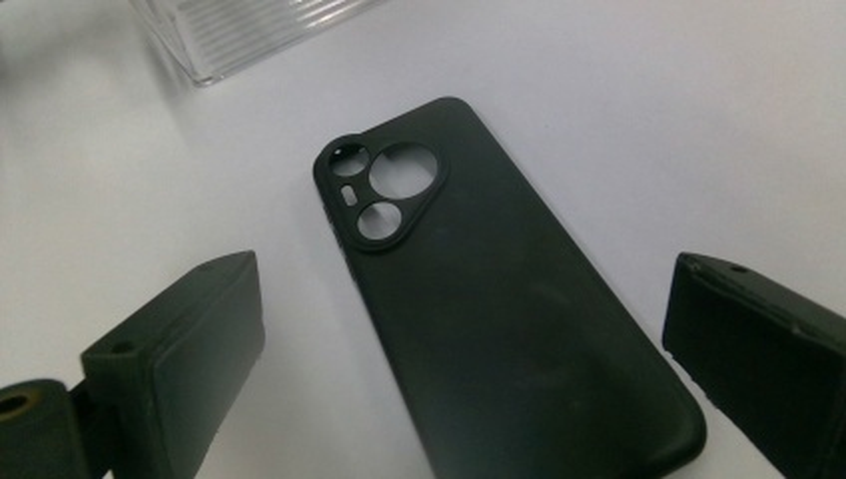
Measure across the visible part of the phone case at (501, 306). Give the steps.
True span ≈ 7.6 cm
Edge pixels: (386, 354), (593, 269)
Span in the image = √((593 - 386)² + (354 - 269)²) = 224 px
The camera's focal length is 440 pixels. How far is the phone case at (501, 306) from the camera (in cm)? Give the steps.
Distance = focal length × true span / span in the image = 440 × 7.6 / 224 = 14.9 cm
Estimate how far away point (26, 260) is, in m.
0.203
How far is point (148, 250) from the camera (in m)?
0.195
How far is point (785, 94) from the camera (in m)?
0.181
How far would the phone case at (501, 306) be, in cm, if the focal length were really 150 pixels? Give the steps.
Distance = focal length × true span / span in the image = 150 × 7.6 / 224 = 5.1 cm
